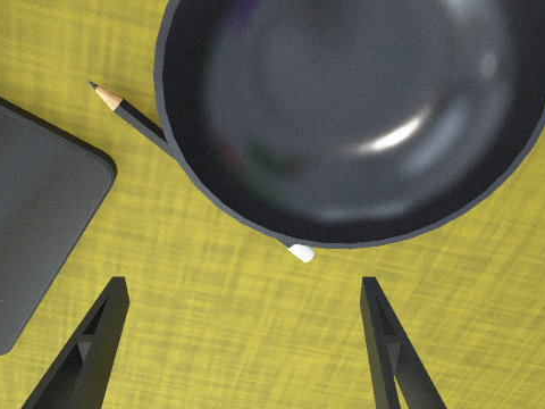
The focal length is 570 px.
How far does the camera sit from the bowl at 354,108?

9.2 inches

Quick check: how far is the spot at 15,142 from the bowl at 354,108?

5.6 inches

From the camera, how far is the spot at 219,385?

13.8 inches

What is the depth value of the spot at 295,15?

8.3 inches

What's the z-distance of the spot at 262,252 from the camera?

11.2 inches

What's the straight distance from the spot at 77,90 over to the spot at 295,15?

3.7 inches

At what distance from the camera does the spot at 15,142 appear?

9.4 inches

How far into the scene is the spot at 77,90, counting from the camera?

9.2 inches

